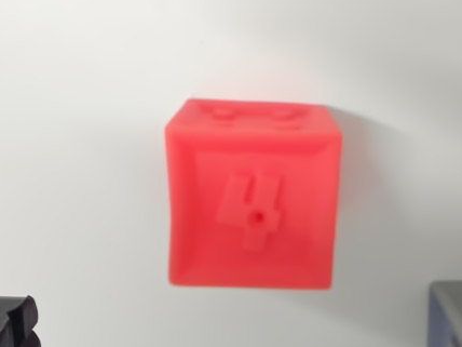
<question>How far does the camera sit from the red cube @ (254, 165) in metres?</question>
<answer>0.170</answer>
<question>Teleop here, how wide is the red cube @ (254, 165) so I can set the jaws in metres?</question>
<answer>0.052</answer>
